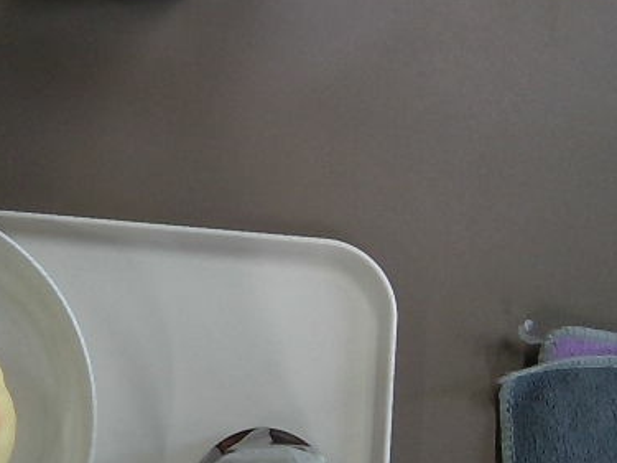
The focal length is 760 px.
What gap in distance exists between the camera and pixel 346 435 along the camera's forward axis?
1.142 ft

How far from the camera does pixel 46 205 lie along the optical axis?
14.08 inches

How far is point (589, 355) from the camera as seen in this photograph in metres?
0.358

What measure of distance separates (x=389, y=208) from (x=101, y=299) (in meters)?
0.145

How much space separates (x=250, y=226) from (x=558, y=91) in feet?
0.548

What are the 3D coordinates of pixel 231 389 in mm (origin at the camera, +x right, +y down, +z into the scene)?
(-36, 73, 347)

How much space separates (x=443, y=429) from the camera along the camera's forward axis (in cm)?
35.5

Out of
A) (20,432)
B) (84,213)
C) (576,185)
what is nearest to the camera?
(20,432)

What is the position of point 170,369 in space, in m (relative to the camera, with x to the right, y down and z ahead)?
(-0.064, 0.064, 0.347)

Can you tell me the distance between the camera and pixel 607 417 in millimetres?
355

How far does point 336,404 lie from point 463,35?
19.4 centimetres

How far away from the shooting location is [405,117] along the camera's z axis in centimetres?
38.4

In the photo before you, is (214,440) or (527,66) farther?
(527,66)

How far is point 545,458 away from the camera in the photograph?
0.349 m

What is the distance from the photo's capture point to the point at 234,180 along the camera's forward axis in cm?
37.0

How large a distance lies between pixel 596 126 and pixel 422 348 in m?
0.141

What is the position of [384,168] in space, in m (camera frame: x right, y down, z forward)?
(0.036, -0.030, 0.378)

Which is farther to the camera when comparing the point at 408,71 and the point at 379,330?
the point at 408,71

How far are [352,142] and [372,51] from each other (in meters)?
0.048

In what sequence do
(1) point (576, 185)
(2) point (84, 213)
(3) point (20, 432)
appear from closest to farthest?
(3) point (20, 432)
(2) point (84, 213)
(1) point (576, 185)

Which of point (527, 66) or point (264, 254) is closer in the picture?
point (264, 254)

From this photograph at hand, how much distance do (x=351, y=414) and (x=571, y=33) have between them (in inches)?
8.65

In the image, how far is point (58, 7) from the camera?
380 millimetres
